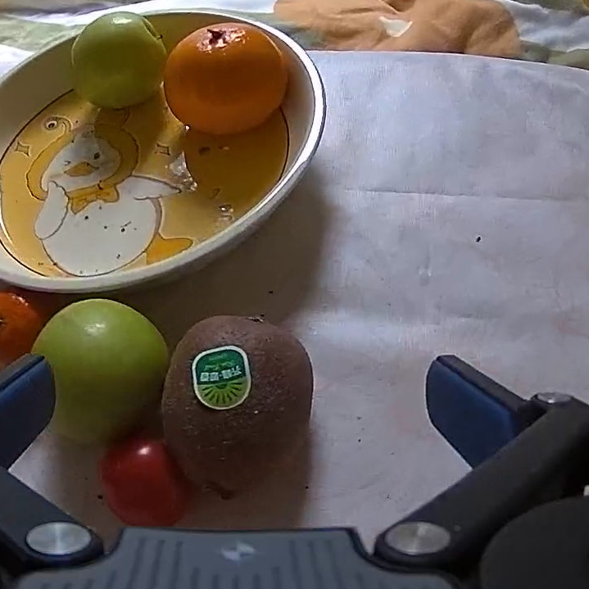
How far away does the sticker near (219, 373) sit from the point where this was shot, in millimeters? Somewhere near 191 mm.
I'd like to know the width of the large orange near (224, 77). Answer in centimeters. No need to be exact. Approximately 6 cm.
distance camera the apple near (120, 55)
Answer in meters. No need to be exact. It's roughly 0.32 m from the lens.
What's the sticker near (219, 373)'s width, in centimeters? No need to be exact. roughly 2 cm
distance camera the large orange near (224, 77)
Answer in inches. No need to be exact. Depth: 11 in.
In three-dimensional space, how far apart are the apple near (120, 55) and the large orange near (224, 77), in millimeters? They're about 67 mm apart.
